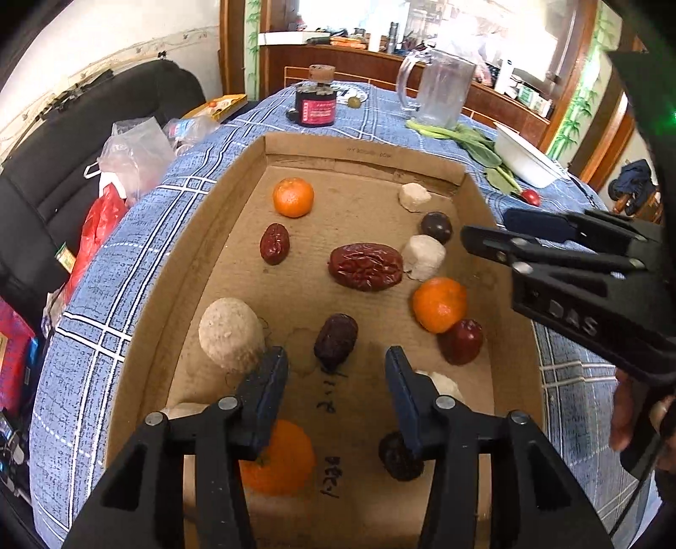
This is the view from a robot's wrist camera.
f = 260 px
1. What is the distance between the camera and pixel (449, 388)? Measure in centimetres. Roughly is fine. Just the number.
10
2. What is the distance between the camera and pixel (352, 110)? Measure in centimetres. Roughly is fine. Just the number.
37
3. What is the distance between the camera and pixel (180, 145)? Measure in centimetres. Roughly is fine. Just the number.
64
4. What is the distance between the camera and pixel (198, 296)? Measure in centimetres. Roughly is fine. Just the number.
15
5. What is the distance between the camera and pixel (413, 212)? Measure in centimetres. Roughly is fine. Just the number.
22
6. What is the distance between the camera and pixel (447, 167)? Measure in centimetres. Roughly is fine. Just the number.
22
